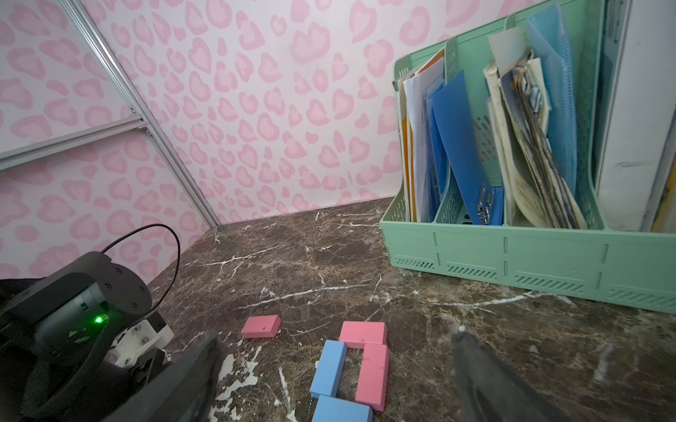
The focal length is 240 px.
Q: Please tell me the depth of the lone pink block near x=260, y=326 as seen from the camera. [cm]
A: The camera is 38.7 cm from the lone pink block near x=260, y=326.
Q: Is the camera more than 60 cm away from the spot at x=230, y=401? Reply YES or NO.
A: NO
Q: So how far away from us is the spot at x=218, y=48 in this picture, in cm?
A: The camera is 59.9 cm from the spot at x=218, y=48.
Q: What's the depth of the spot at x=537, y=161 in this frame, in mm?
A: Approximately 261 mm.
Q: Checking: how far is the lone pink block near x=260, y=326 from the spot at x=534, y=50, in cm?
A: I get 49.1 cm.
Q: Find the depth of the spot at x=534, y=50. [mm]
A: Depth: 249 mm.
